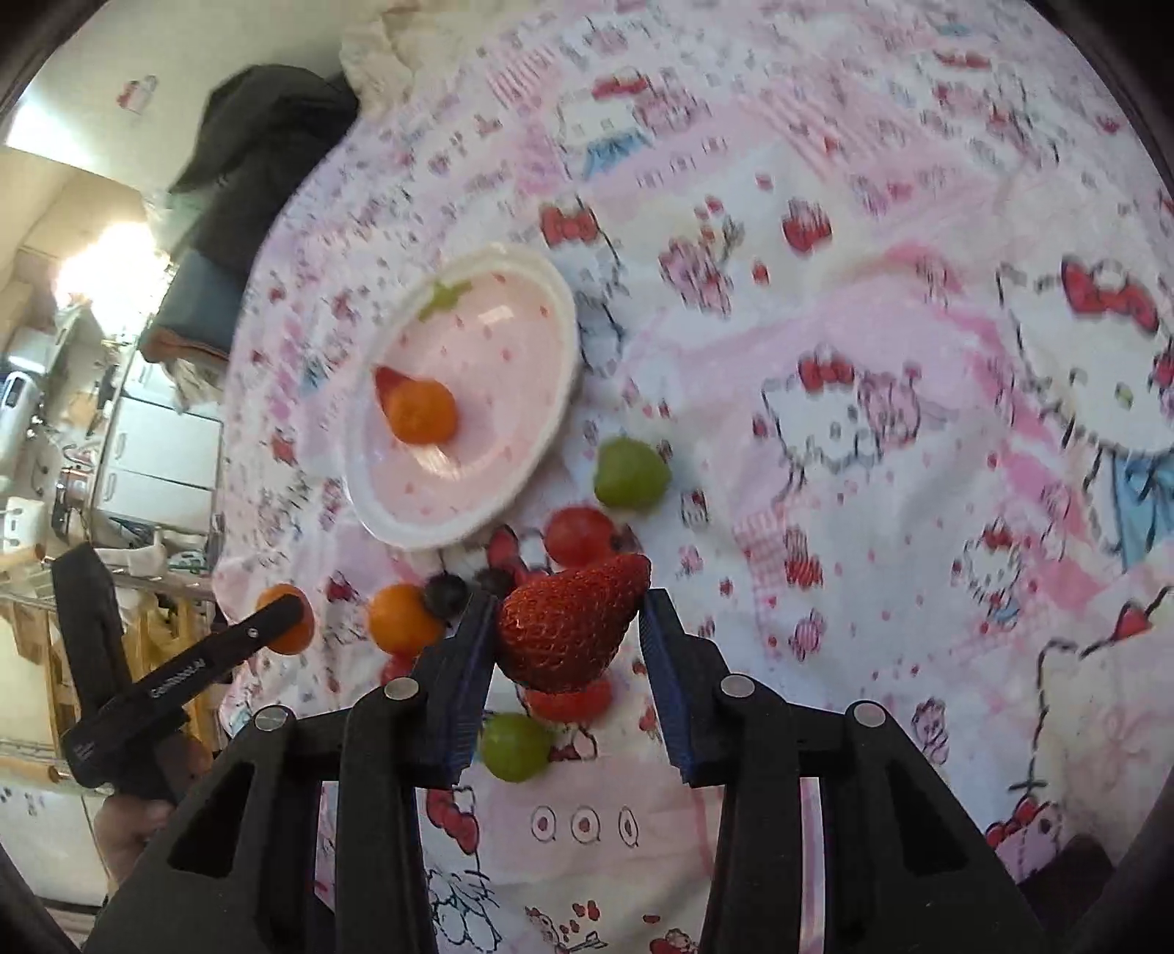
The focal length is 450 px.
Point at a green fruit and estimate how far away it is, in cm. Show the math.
Pixel: (633, 475)
Edge pixels: (597, 468), (669, 480)
Size in pixels = √((669 − 597)² + (480 − 468)²) = 73 px
Real size ≈ 3.0 cm
Distance from the camera = focal length × real size / size in pixels = 450 × 3.0 / 73 = 18.5 cm
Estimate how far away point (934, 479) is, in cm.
12.0
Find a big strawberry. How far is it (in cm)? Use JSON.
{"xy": [564, 624], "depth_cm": 10.7}
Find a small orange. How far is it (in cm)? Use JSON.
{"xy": [401, 627], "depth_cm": 22.7}
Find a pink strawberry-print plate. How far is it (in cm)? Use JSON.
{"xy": [503, 346], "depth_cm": 27.5}
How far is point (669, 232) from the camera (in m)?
0.208
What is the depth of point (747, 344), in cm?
18.1
